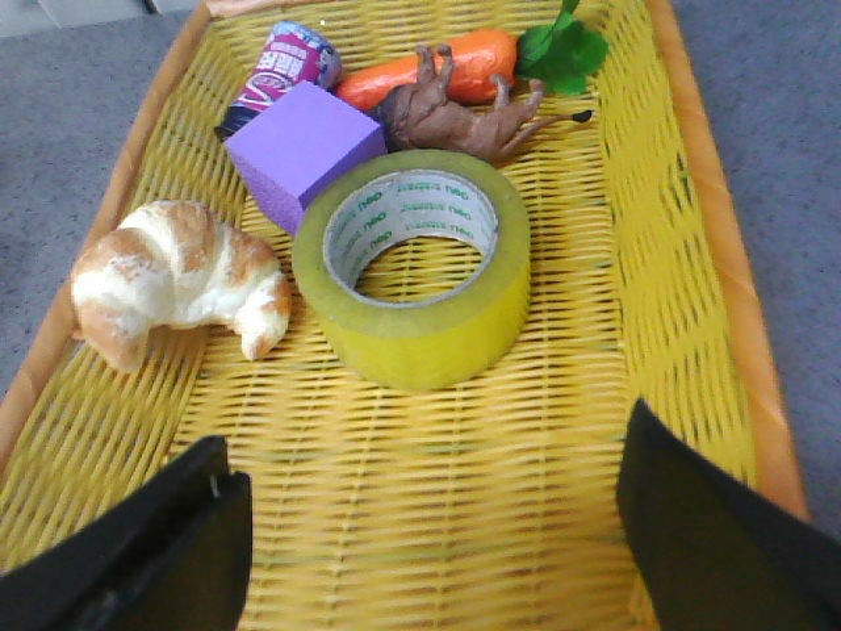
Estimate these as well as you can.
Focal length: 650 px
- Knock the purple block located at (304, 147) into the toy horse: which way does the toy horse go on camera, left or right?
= right
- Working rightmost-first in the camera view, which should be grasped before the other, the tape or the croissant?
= the tape
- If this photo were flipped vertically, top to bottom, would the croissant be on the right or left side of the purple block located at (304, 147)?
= left
